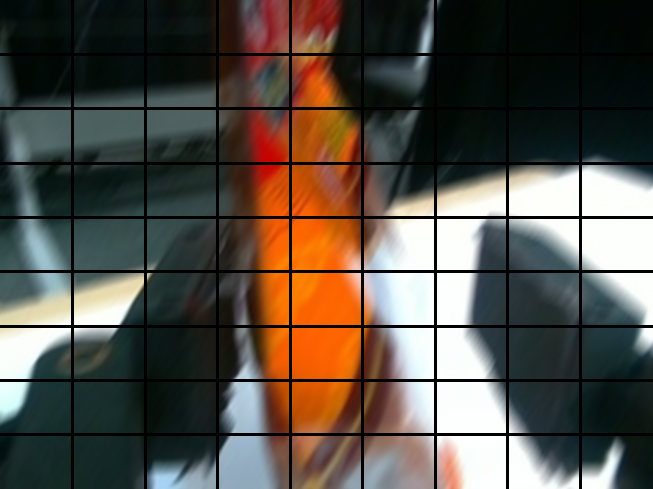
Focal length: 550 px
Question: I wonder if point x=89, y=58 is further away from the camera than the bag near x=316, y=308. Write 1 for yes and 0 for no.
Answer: 1

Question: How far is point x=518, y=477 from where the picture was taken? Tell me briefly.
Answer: Roughly 0.8 ft.

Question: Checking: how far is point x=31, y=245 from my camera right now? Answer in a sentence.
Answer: That's 4.8 ft.

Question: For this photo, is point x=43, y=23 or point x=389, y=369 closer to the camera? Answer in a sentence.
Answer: That would be point x=389, y=369.

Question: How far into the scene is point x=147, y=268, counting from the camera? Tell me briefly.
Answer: Maybe 4.8 ft.

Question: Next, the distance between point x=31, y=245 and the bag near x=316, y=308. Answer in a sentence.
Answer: It comes to 5.2 ft.

